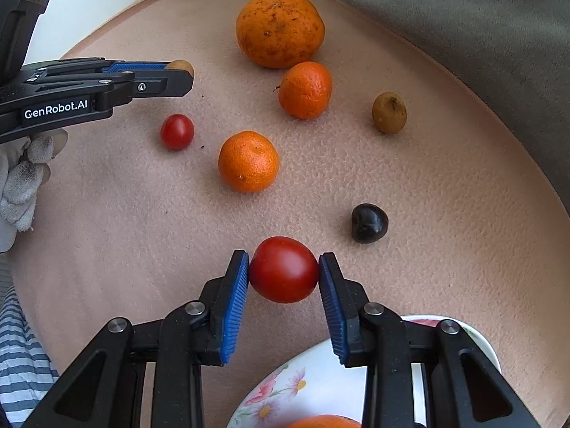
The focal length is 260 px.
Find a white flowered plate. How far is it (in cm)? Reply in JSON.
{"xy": [279, 392], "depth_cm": 10.5}
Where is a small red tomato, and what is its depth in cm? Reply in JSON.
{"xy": [177, 132], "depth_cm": 16.8}
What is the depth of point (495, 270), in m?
0.143
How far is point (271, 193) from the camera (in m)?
0.168
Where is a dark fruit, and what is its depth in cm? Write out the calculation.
Pixel: (369, 223)
Endpoints: (369, 243), (370, 203)
Size in the image = √((370 − 369)² + (243 − 203)²) = 40 px
True size ≈ 2.4 cm
Distance = focal length × true size / size in the image = 260 × 2.4 / 40 = 15.6 cm
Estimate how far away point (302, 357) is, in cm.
10.7
